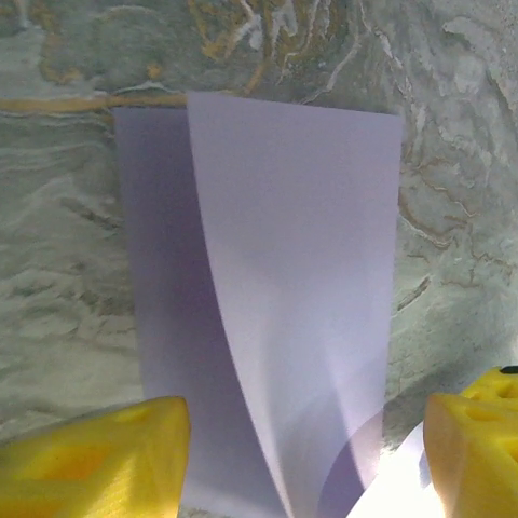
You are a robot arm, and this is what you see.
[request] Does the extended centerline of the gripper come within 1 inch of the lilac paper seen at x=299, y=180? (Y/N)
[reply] N.
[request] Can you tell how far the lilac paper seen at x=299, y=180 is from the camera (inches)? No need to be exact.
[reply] 5 inches.
